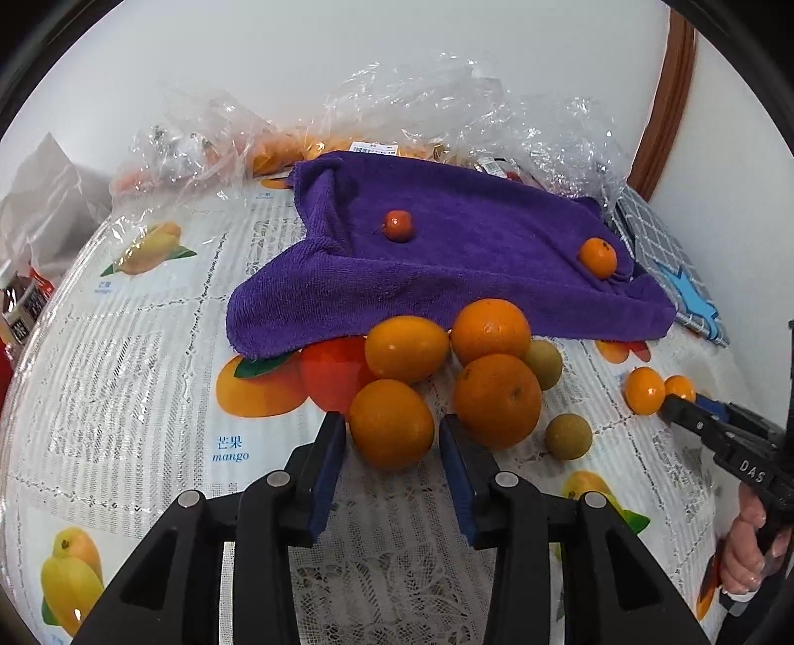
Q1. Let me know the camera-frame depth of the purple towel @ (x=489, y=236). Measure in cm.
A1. Depth: 25.8 centimeters.

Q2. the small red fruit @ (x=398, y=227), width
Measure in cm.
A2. Probably around 2.2 centimeters.

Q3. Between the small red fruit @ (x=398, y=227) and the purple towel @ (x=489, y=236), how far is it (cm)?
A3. Roughly 9.9 centimeters in a straight line.

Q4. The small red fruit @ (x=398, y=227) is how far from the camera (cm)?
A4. About 20.9 centimeters.

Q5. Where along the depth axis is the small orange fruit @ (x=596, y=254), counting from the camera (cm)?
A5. Approximately 23.9 centimeters.

